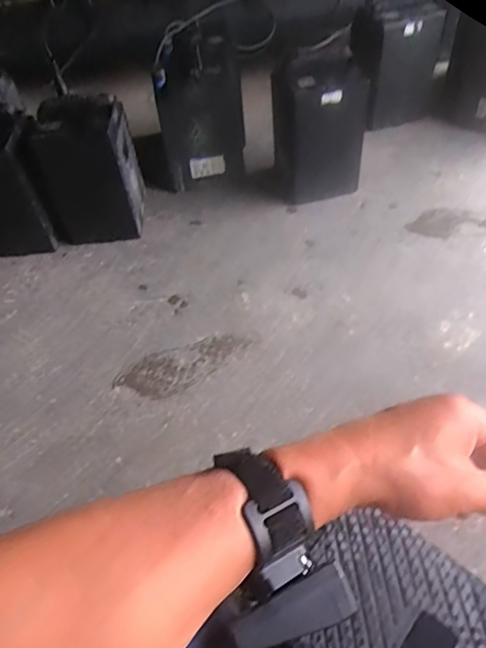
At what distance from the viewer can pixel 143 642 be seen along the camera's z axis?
229mm

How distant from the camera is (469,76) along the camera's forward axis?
47.05 inches

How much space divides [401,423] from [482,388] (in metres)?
0.587

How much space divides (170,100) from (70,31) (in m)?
0.286

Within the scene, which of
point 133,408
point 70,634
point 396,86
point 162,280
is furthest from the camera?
point 396,86

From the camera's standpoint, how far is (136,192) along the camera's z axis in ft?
3.472

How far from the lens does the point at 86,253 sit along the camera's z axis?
1053mm

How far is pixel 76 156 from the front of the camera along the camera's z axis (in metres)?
0.978

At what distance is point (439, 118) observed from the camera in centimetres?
126.2

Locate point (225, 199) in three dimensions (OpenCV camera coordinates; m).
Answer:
(-0.040, -0.283, 1.152)

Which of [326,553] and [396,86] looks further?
[396,86]

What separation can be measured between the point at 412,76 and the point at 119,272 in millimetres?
818

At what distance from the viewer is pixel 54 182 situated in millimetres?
983

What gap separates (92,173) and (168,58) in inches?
12.18

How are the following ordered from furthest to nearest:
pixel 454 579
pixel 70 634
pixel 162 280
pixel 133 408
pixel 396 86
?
pixel 396 86 → pixel 162 280 → pixel 133 408 → pixel 454 579 → pixel 70 634

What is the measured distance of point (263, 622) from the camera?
0.262 m

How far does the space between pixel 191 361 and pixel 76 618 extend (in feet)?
2.194

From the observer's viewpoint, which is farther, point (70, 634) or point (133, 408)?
point (133, 408)

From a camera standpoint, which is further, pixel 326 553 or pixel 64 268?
pixel 64 268

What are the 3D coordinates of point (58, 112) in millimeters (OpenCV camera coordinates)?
(-342, -391, 938)

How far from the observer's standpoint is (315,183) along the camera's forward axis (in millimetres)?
1087

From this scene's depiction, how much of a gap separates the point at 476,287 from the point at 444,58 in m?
0.748

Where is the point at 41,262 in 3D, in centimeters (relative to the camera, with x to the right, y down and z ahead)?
(-41.1, -12.5, 103.3)
